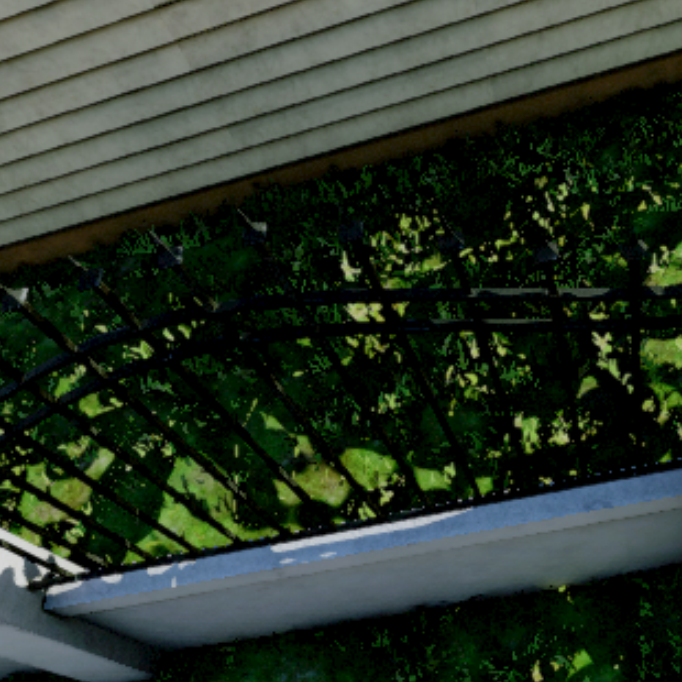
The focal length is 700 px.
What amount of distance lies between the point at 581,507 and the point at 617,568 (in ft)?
2.81

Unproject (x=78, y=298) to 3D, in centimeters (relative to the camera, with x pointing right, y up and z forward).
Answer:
(-220, 39, 607)

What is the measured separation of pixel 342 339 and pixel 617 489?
246cm

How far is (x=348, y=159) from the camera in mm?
5608

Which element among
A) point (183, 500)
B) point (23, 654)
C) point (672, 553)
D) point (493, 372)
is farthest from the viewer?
point (23, 654)

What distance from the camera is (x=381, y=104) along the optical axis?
16.9 ft

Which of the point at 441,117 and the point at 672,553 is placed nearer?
the point at 672,553

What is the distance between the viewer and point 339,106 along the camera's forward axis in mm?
5164

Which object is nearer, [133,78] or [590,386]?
[590,386]

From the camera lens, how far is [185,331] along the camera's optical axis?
5.35 meters

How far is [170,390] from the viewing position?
5.10 m

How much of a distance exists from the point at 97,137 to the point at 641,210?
400 cm

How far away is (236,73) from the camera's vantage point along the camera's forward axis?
491 cm

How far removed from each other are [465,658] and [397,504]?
872 millimetres

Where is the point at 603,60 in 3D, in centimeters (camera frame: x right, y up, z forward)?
(193, 206, 489)

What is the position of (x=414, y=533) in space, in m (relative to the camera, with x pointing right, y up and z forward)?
(0.31, -0.76, 2.91)

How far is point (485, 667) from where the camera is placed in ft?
11.5

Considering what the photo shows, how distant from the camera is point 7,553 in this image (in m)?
3.18

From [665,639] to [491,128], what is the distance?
12.2ft

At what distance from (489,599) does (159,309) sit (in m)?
3.35

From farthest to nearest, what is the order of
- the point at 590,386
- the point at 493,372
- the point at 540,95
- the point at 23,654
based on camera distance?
the point at 540,95, the point at 590,386, the point at 23,654, the point at 493,372

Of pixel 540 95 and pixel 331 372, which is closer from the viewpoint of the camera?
pixel 331 372

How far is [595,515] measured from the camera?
2.76 meters
